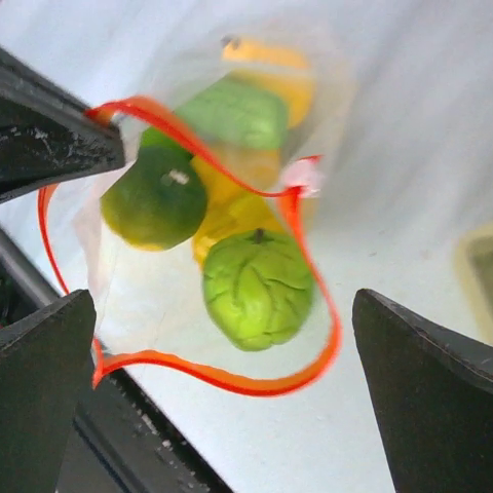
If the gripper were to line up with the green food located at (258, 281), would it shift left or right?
right
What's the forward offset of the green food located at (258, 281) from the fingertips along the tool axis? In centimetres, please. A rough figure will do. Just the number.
6
